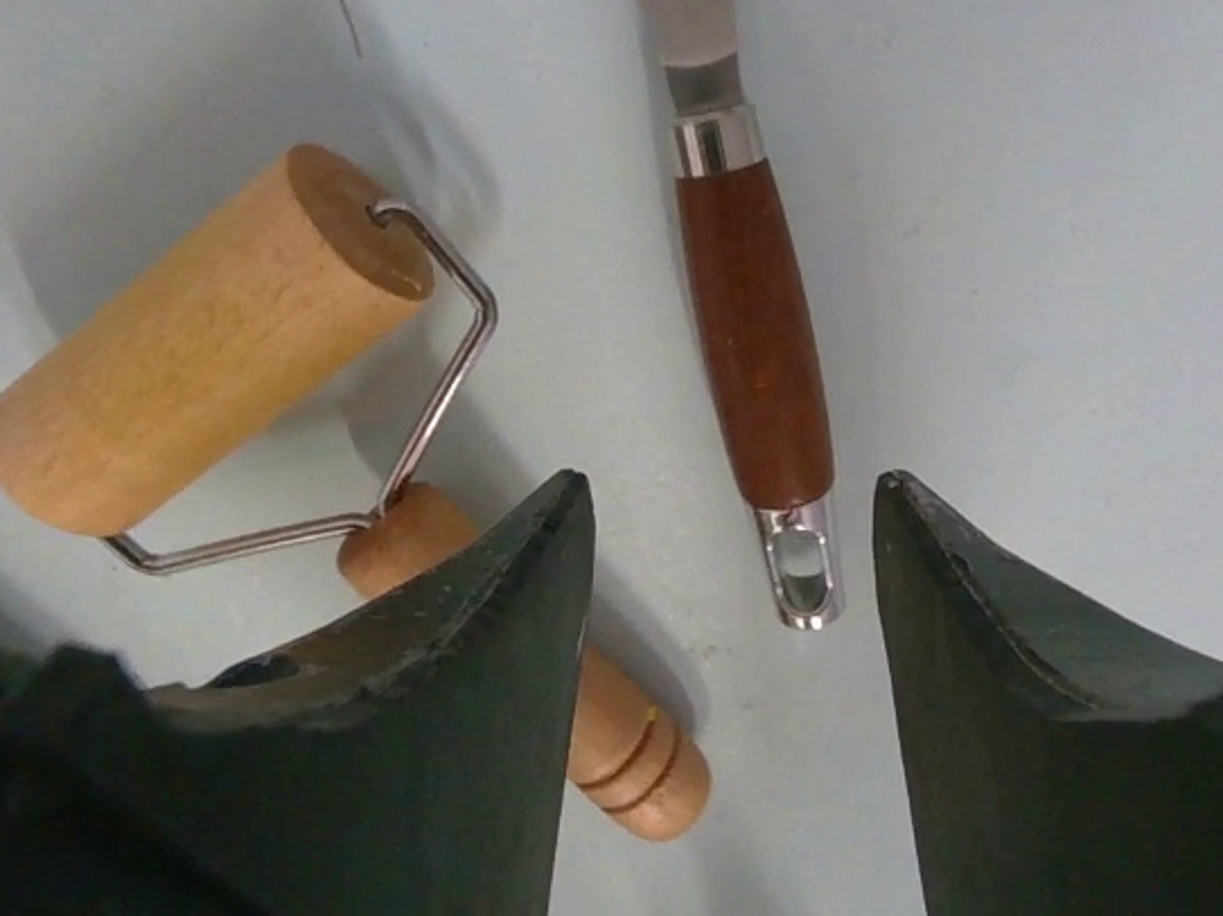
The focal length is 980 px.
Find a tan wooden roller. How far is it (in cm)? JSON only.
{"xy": [285, 285], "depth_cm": 18.4}
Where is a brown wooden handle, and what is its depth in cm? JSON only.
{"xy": [743, 267], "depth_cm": 20.3}
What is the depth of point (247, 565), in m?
0.25
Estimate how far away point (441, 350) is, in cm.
23.1
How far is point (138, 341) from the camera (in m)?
0.19
